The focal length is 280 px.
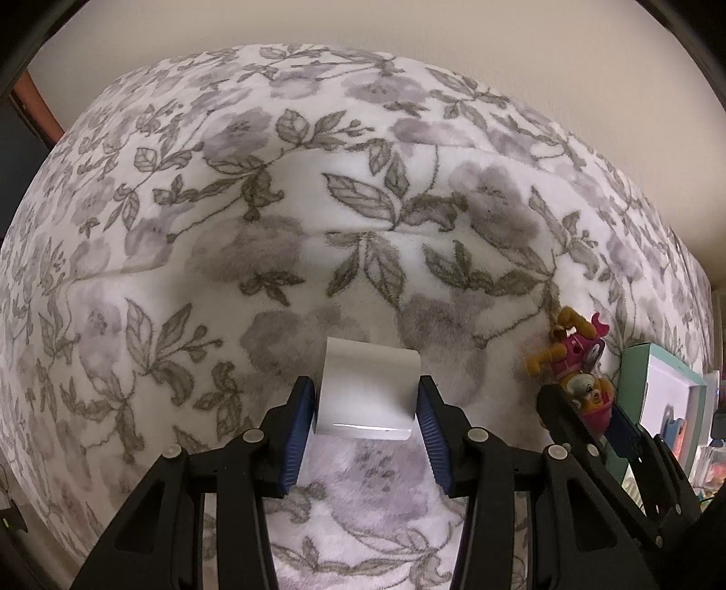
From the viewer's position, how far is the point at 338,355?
11.0 cm

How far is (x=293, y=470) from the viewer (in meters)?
0.075

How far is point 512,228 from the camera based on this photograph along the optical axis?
0.164 meters

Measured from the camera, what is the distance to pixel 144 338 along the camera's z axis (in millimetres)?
135

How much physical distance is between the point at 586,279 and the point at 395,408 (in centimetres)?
17.7

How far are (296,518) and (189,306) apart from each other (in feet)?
0.446

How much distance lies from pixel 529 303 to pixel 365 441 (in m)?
0.128

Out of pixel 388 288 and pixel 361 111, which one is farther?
pixel 361 111

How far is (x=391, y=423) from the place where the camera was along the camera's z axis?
0.109 meters

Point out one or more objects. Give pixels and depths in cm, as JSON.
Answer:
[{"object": "white block", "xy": [369, 390], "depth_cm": 10.8}, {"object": "floral blanket", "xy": [227, 204], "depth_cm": 15.9}]

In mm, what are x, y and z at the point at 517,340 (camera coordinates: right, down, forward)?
(94, 17, 149)

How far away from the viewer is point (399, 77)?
200 millimetres

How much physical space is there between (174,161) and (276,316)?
0.560ft

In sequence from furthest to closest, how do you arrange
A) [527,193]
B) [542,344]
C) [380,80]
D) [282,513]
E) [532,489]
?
[380,80] > [527,193] > [542,344] > [282,513] > [532,489]

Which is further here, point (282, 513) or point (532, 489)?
point (282, 513)

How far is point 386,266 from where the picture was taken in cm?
15.2

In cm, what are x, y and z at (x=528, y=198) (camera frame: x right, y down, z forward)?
(12.4, -8.5, 16.9)

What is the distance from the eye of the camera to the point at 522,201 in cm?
16.8
